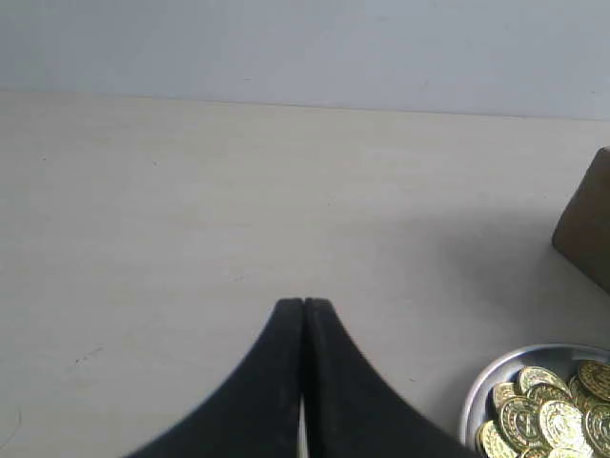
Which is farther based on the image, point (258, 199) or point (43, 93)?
point (43, 93)

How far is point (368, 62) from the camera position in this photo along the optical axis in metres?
0.654

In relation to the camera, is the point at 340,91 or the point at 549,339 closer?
the point at 549,339

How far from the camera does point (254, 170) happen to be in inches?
20.15

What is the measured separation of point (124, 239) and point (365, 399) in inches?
14.49

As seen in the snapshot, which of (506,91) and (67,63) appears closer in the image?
(67,63)

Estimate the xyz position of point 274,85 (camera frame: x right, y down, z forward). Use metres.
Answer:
(-0.042, -0.173, 0.664)

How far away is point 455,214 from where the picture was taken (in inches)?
18.59

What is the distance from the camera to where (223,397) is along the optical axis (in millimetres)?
74

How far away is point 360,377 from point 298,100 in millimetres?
628

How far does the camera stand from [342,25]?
24.39 inches

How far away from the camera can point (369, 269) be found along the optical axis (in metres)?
0.395

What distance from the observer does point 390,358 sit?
323 millimetres

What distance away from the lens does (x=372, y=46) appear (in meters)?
0.640

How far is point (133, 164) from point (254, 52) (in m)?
0.238

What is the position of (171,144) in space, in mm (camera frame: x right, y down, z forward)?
(-154, -74, 546)

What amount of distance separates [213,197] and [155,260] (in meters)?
0.101

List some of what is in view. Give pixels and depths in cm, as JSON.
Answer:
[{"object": "plate", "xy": [481, 393], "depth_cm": 28.7}, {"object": "box", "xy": [586, 230], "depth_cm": 41.4}]
